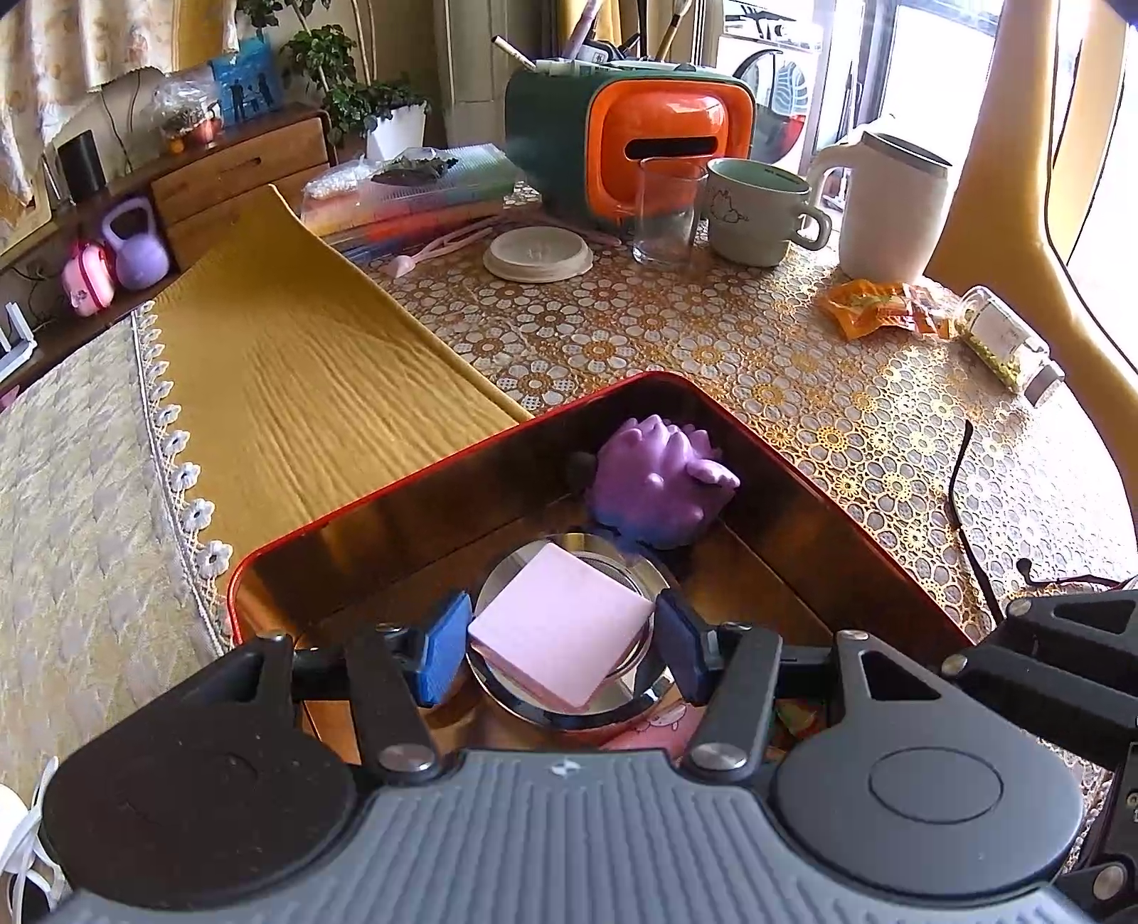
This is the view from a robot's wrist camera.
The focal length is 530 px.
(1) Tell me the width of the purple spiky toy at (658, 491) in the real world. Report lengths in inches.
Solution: ~2.0 in
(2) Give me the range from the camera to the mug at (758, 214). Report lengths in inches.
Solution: ~13.9 in
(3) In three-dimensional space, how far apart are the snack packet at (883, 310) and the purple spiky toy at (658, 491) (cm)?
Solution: ~28.8 cm
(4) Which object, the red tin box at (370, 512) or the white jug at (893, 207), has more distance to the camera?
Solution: the white jug
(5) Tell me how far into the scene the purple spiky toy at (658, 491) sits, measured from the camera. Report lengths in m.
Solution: ~0.175 m
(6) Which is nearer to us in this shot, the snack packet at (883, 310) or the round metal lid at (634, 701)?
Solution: the round metal lid
